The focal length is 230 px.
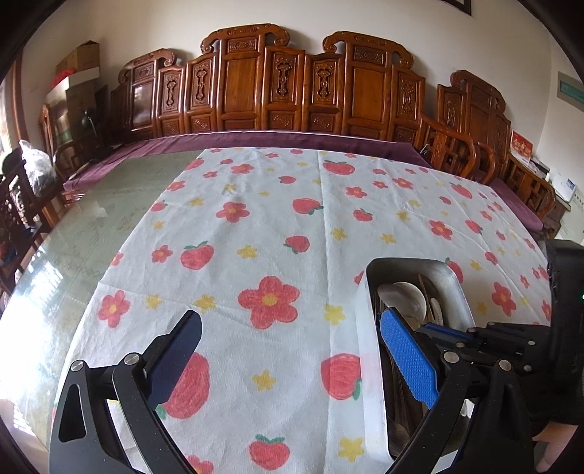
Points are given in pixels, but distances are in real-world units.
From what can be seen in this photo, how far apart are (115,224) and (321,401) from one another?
458 millimetres

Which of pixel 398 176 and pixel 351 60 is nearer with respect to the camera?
pixel 398 176

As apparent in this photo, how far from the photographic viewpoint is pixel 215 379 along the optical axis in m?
0.182

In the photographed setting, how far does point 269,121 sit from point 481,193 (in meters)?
1.080

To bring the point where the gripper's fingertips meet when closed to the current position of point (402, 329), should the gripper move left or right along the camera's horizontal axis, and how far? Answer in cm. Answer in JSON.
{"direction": "right", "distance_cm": 5.1}

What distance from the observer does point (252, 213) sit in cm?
36.8

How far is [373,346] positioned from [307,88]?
124.4cm

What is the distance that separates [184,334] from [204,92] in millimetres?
1398

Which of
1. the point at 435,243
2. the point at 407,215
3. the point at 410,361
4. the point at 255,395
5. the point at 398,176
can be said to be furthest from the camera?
the point at 398,176

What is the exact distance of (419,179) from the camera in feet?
1.676

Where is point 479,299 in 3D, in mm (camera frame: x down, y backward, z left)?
(78, -248, -287)

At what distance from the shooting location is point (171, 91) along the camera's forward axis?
38.99 inches

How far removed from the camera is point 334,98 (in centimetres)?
99.9

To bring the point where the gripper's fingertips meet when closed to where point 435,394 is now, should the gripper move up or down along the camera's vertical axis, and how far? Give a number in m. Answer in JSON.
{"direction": "down", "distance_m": 0.018}

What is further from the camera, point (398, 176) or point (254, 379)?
point (398, 176)

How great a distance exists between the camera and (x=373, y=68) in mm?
873

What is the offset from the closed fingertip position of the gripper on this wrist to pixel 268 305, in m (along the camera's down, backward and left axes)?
(0.030, -0.116, 0.025)

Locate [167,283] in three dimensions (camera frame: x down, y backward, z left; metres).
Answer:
(0.046, -0.258, 0.162)

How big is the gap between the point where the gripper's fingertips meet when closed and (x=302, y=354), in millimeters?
105

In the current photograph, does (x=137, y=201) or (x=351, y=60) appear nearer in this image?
(x=137, y=201)

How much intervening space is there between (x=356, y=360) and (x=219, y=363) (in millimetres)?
138

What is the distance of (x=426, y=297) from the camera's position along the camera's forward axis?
24.8 centimetres

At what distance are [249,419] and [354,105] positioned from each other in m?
1.319

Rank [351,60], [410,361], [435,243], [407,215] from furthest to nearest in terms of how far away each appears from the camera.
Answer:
[351,60] > [407,215] > [435,243] > [410,361]

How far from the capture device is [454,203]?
1.444 feet

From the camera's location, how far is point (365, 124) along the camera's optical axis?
1.058 metres

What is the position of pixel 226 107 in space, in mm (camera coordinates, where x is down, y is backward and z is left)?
(-801, -1058, 368)
